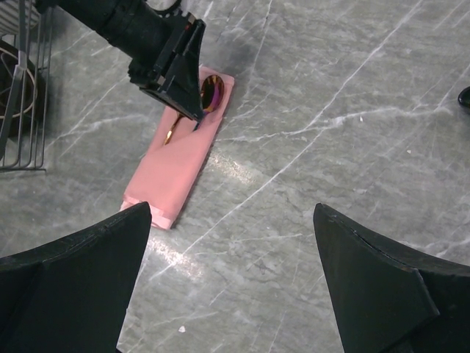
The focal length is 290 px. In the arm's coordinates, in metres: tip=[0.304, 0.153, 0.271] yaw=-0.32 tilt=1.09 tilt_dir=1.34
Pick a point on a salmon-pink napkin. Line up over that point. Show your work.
Salmon-pink napkin: at (165, 176)
Where the gripper would land: (269, 227)
Error right in the image ≈ -0.145 m
Error up in the image ≈ 0.071 m
Image right, in the arm's axes = (cos(yaw), sin(yaw)) = (cos(-0.32), sin(-0.32)) = (0.949, -0.315)
Image up, in the arm's axes = (-sin(yaw), cos(yaw)) = (0.315, 0.949)
Move = error right × image right + error up × image up = -0.145 × (0.949, -0.315) + 0.071 × (0.315, 0.949) = (-0.115, 0.113) m
Target = tip + move = (0.304, 0.153) + (-0.115, 0.113) = (0.189, 0.266) m
Length of the move = √((-0.115)² + 0.113²) = 0.161 m
Lined up to begin with (within 0.02 m)? 0.161 ≥ 0.02, so no
